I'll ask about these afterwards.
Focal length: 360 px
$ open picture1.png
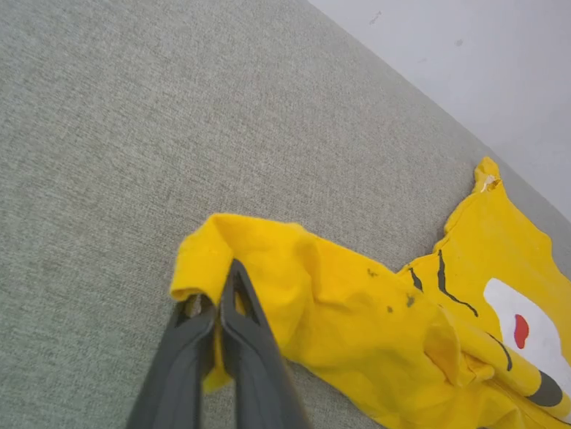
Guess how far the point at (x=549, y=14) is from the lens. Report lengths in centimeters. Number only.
54.4
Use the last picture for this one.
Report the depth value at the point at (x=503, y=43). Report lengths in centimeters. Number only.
57.9
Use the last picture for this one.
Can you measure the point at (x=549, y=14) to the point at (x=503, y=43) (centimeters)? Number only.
6.2
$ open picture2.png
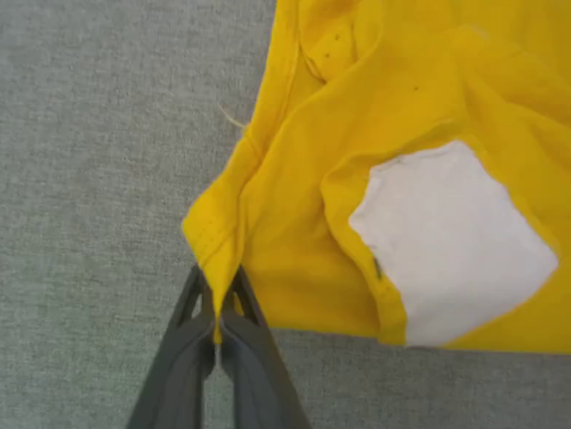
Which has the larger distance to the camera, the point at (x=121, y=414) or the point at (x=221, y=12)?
point at (x=221, y=12)
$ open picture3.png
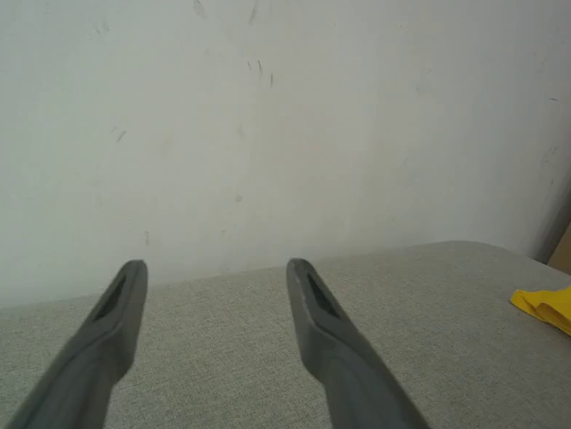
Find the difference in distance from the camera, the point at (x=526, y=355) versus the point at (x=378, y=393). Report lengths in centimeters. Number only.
21.6
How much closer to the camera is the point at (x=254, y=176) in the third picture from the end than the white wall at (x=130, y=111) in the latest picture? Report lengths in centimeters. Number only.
17.3
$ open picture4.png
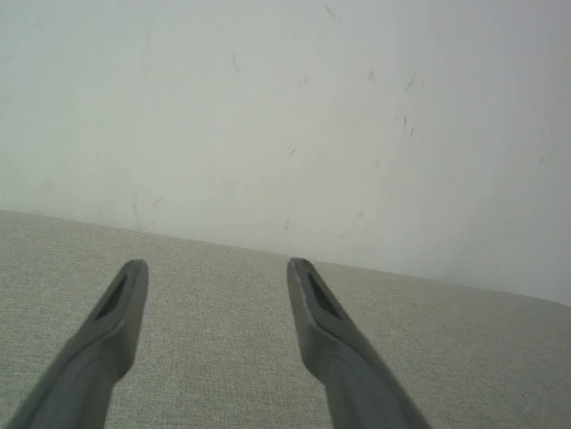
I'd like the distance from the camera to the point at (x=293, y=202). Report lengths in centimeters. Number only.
62.4
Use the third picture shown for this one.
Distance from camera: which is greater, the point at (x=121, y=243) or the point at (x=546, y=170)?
point at (x=546, y=170)
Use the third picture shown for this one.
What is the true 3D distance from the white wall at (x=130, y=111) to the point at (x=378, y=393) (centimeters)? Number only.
38.4
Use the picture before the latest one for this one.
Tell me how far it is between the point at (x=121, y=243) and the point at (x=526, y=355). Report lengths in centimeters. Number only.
40.9
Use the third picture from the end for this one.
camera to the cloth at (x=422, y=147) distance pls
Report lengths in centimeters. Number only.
12.6
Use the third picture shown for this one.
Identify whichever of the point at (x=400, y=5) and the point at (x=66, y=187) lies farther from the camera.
point at (x=400, y=5)
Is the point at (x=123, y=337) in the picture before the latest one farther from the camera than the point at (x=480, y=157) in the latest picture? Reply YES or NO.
NO
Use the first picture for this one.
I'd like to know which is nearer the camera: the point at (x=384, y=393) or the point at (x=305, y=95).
point at (x=384, y=393)
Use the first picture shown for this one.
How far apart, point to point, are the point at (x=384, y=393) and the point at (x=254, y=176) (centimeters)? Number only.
12.2
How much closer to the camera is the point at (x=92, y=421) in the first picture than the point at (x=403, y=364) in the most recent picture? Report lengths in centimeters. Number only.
19.4
